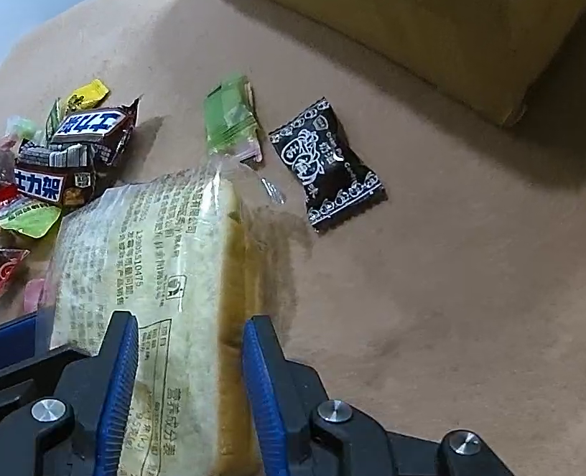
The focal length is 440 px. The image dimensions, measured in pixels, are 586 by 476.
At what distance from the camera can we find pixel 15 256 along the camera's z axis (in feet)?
0.642

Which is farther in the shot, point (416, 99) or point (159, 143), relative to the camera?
point (159, 143)

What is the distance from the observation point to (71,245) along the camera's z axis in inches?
5.49

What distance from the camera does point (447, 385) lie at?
119 millimetres

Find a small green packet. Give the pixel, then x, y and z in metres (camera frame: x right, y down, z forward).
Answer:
[231,114], at (-0.026, -0.055, 0.191)

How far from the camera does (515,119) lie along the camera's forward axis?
5.41 inches

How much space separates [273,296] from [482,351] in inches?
2.86

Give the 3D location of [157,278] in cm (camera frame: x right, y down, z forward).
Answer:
(-3.9, 1.2, 12.6)

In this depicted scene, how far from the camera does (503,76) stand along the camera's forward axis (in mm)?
118

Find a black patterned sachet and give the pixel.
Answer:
[327,168]

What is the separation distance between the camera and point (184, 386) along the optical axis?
0.115 metres

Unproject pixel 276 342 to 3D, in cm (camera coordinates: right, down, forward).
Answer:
(-0.3, 2.6, 10.9)

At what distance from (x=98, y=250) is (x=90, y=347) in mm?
32

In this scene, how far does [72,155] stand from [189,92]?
71mm

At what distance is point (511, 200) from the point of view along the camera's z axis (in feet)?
0.434

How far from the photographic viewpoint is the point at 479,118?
0.485ft

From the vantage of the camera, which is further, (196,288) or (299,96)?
(299,96)

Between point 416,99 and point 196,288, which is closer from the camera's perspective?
point 196,288

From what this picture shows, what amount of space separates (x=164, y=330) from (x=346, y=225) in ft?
0.234
